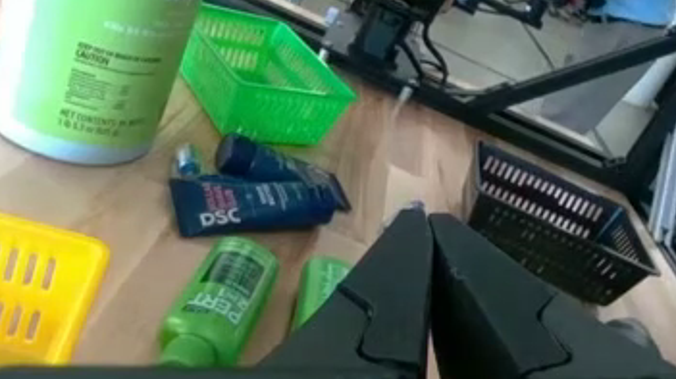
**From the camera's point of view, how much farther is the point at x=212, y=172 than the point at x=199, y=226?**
The distance from the camera to the point at x=212, y=172 exceeds that to the point at x=199, y=226 by 6.3 cm.

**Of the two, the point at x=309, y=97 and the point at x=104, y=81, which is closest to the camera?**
In the depth comparison of the point at x=309, y=97 and the point at x=104, y=81, the closer one is the point at x=104, y=81.

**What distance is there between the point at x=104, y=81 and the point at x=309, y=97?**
As the crow flies, the point at x=104, y=81 to the point at x=309, y=97 is 17.4 cm.

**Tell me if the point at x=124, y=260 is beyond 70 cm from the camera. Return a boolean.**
false

